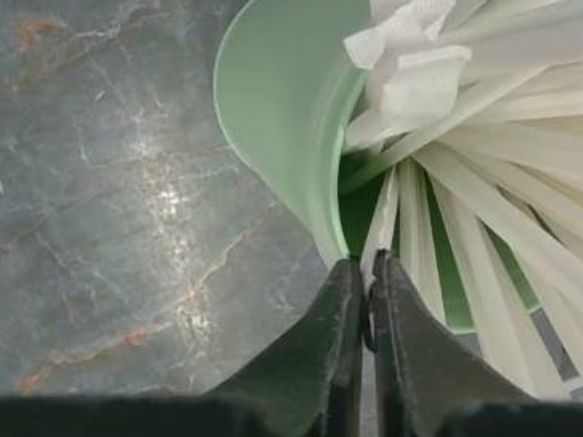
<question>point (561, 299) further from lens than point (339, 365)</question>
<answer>yes</answer>
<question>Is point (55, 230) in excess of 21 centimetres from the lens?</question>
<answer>yes</answer>
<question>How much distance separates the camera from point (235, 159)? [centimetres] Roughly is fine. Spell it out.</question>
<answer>thirty-four centimetres</answer>
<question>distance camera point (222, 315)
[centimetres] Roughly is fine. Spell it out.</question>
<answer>thirty-six centimetres</answer>
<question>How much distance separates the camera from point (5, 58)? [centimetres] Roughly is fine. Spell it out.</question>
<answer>thirty centimetres</answer>
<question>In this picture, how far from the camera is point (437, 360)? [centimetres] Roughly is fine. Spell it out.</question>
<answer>nine centimetres</answer>
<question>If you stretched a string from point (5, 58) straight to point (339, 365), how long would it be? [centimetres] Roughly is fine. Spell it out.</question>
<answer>twenty-five centimetres</answer>
